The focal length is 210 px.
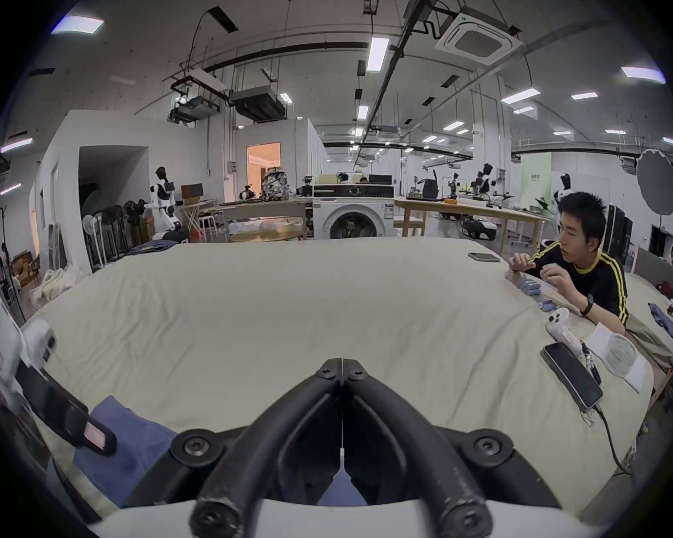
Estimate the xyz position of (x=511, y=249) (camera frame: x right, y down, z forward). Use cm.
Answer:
(326.3, -36.8, 303.4)

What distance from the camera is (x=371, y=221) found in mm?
1506

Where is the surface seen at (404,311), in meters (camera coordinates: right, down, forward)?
(0.145, 0.092, 0.427)

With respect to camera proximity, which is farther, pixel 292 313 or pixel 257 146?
pixel 257 146

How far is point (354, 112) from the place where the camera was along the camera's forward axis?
705.3 cm

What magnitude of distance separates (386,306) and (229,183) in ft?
21.855

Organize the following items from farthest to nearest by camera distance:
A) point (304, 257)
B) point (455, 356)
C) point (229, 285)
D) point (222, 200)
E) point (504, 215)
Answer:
point (222, 200)
point (504, 215)
point (304, 257)
point (229, 285)
point (455, 356)

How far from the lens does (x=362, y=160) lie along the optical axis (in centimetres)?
760.9

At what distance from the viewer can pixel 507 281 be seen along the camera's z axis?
535 millimetres

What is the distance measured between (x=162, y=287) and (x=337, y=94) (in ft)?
30.934

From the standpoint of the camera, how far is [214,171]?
507.6 centimetres

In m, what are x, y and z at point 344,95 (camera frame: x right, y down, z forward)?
(0.264, -7.059, 6.670)

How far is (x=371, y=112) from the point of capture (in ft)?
20.672

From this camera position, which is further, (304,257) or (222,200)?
(222,200)

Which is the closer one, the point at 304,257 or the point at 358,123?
the point at 304,257

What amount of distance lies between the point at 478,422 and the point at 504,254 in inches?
143.80

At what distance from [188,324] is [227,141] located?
22.100 feet

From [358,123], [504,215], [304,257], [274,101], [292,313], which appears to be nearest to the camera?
[292,313]

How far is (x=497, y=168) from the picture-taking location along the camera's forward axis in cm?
463.5

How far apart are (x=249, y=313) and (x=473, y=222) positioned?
14.321ft

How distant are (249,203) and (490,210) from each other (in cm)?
203.3

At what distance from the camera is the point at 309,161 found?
604.5 cm

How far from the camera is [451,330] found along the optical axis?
13.92 inches
